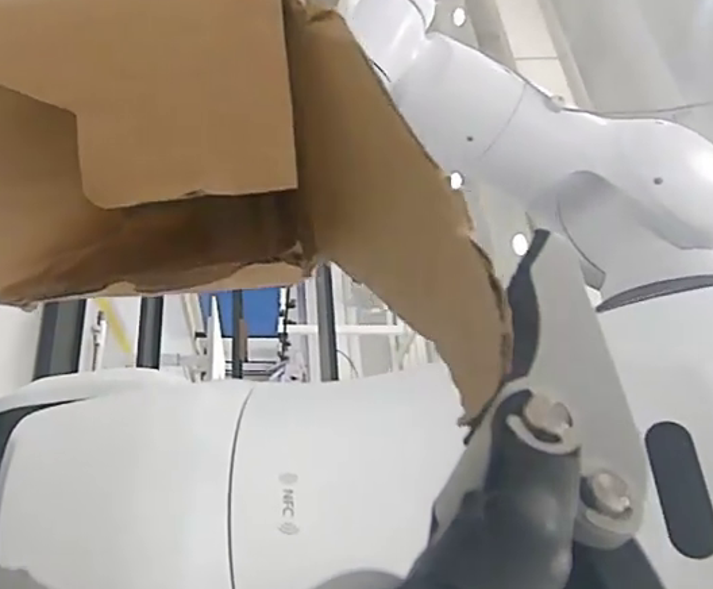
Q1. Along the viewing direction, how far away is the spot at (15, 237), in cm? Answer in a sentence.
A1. The spot at (15, 237) is at a depth of 13.6 centimetres.

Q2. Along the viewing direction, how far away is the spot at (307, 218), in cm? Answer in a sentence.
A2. The spot at (307, 218) is at a depth of 14.6 centimetres.

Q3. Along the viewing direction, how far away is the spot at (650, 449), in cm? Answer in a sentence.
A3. The spot at (650, 449) is at a depth of 42.0 centimetres.

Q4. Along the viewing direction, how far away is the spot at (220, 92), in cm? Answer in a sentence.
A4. The spot at (220, 92) is at a depth of 11.3 centimetres.

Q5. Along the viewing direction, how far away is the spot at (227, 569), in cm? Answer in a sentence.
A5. The spot at (227, 569) is at a depth of 44.1 centimetres.

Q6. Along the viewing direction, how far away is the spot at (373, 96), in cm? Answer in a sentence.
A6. The spot at (373, 96) is at a depth of 10.7 centimetres.

